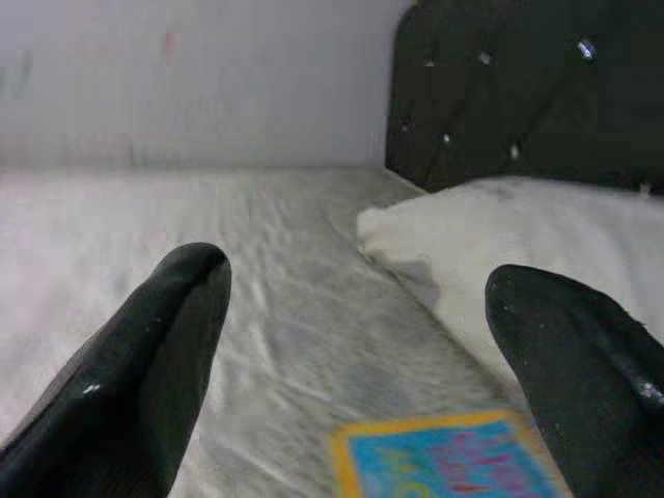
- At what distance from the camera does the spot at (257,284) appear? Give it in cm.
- The spot at (257,284) sits about 65.4 cm away.
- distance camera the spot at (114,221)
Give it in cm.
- It's roughly 89.9 cm from the lens.
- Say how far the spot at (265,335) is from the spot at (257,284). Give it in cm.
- Looks like 14.0 cm.
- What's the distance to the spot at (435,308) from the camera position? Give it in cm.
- About 52.6 cm.
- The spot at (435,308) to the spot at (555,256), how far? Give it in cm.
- The distance is about 15.6 cm.
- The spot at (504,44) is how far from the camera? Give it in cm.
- I'd estimate 83.5 cm.
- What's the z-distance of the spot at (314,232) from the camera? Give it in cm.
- I'd say 88.3 cm.
